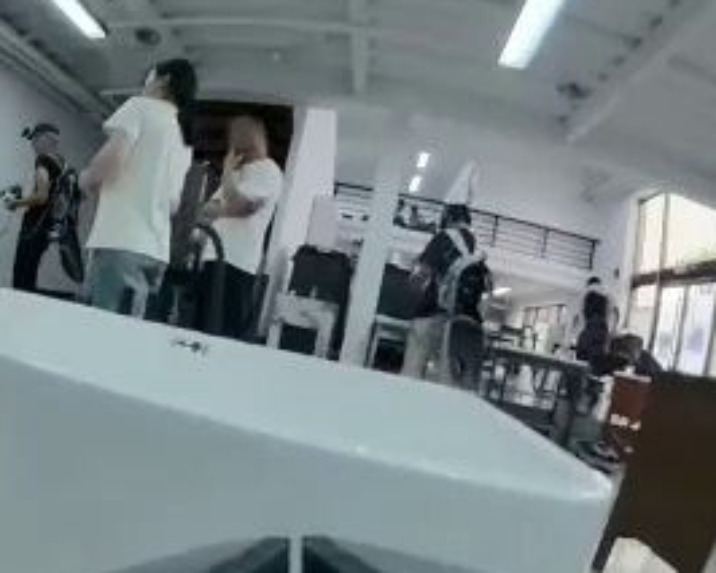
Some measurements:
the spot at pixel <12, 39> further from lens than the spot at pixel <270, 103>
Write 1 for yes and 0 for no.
0

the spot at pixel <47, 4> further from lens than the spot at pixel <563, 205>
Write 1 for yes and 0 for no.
0

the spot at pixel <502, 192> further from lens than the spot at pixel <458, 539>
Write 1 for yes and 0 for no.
1

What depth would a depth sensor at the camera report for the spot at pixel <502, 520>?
Seen from the camera, the spot at pixel <502, 520> lies at a depth of 0.9 ft.

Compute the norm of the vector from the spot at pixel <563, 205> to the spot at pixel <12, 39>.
Measured point to point, the spot at pixel <563, 205> and the spot at pixel <12, 39> are 20.3 ft apart.

